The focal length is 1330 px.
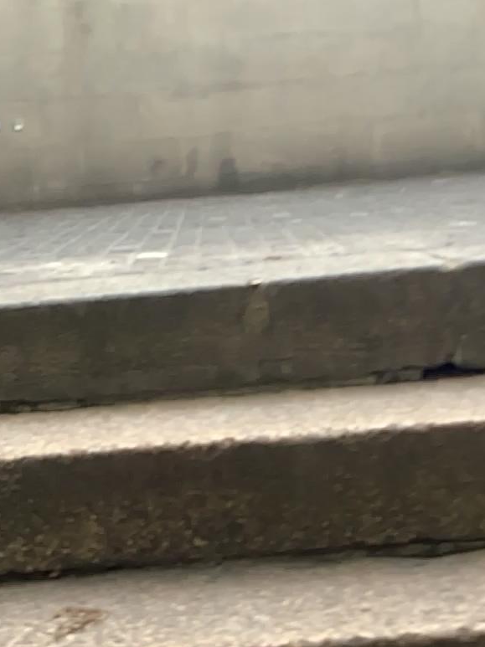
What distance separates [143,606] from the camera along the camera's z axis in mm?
1554

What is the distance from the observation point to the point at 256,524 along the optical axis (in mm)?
1698

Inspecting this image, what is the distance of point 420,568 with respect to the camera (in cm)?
165

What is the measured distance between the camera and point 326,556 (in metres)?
1.71

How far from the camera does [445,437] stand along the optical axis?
1705 millimetres

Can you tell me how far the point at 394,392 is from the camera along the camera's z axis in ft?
6.11

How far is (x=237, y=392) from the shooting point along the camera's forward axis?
1.95 metres

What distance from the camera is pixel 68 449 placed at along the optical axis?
1.70 m
